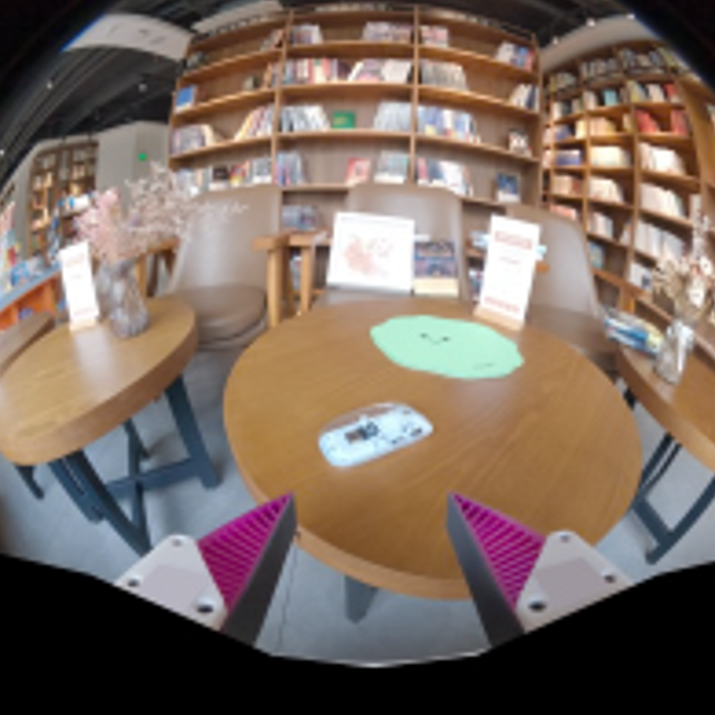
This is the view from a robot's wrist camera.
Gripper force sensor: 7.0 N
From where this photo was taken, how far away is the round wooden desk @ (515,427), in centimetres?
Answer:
33 cm.
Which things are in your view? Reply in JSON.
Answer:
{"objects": ["wooden tables", "green mat", "white oval item with dark markings", "brown chairs", "bookshelves", "books", "upright signs", "vases with dried flowers", "gripper fingers"]}
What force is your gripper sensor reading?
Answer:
My gripper force sensor reads 7.0 N.
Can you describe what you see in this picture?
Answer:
I see a room lined with full bookshelves, with wooden tables and brown chairs, and my two gripper fingers in front of the nearest round table.
